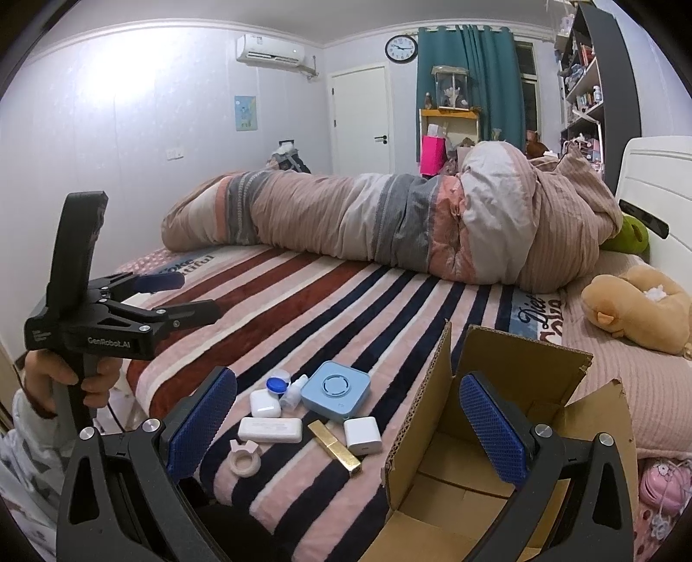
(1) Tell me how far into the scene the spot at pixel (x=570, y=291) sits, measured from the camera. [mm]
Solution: 507
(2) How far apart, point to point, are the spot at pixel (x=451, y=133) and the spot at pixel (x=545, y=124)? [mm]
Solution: 1101
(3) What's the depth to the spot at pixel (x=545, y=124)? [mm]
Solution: 1731
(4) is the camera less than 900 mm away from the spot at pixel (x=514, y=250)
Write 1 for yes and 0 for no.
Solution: 1
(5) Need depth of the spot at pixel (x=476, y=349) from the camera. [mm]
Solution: 220
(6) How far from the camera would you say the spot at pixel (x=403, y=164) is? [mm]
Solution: 2929
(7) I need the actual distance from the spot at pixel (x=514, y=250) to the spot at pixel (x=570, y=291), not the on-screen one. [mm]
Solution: 220
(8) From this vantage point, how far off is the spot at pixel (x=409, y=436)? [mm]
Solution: 147
